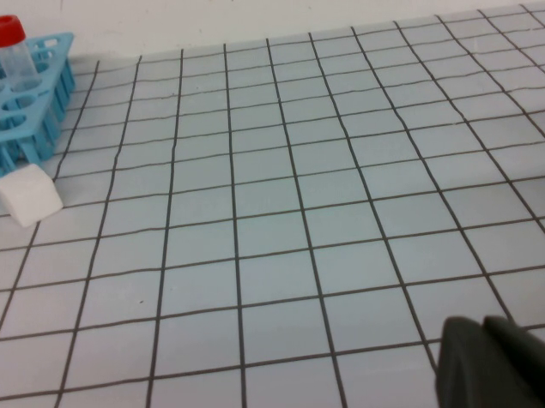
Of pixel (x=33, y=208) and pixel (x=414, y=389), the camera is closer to pixel (x=414, y=389).
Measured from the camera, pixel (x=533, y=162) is 38 cm away.
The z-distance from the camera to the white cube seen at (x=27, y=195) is 36 cm.
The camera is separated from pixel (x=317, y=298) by 30 cm.
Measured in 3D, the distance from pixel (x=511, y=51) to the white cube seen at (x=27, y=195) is 46 cm.
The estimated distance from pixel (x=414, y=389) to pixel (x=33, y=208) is 28 cm.
